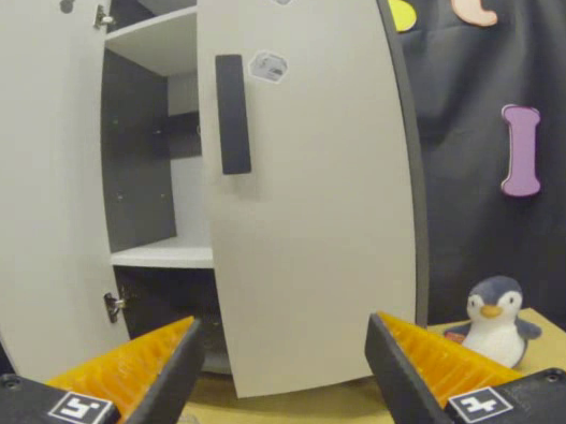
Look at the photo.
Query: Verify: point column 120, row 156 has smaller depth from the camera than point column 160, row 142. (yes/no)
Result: Yes
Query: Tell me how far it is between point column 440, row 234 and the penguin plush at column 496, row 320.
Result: 45.8 cm
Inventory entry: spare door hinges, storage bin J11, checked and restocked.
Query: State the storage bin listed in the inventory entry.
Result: The storage bin listed is J11.
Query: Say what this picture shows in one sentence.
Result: A gripper with two orange fingers faces a white cabinet with its doors open, with a penguin plush to the right.
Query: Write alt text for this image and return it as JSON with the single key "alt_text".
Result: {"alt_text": "Orange gripper fingers in front of an open white cabinet, with a toy penguin beside it and a dark backdrop behind"}
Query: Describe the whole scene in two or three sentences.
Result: A white cabinet with a dark interior stands with its doors open, and a white shelf is visible inside. To the right, a penguin plush sits on a light wooden surface in front of a dark backdrop decorated with colourful shapes, including a purple bone-like one. Two orange gripper fingers reach in from the bottom of the view.
